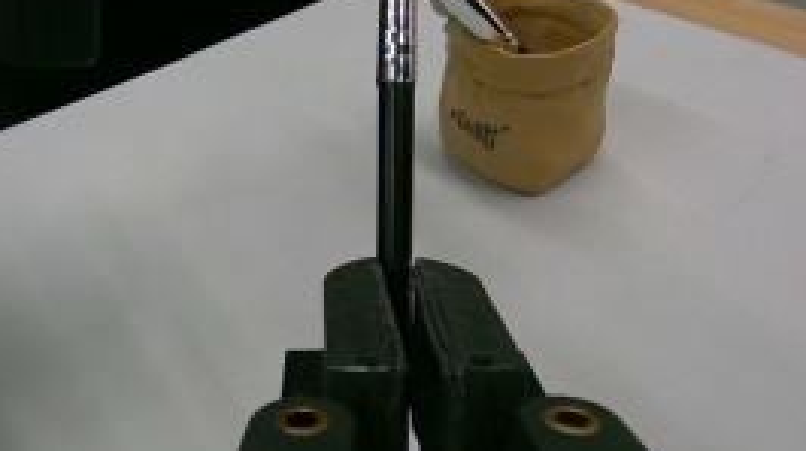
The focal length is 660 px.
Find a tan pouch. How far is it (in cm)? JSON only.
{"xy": [522, 86], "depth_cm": 29.4}
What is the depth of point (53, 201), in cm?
39.8
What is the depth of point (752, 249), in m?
0.286
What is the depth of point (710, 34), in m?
0.416
